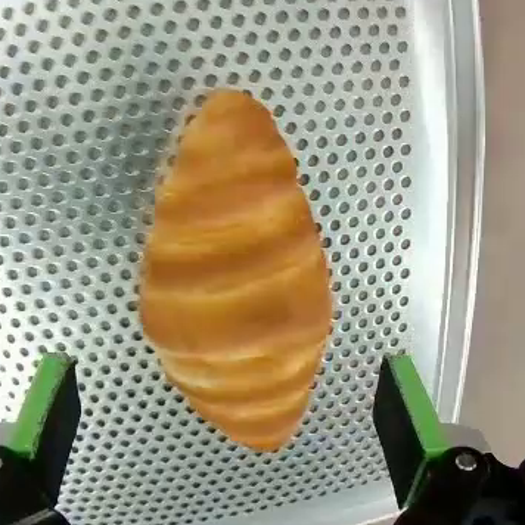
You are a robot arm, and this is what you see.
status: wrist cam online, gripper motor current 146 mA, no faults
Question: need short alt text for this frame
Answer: A croissant on a perforated metal tray, seen from above between two gripper fingers.

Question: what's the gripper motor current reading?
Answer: 146 mA

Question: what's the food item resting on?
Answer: a perforated metal tray

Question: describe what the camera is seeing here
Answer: A golden-brown croissant lies on a perforated silver metal tray, with two black and green gripper fingers at the bottom corners of the view.

Question: Hey, how wide's the golden croissant at (x=238, y=277)?
Answer: about 6.4 centimetres

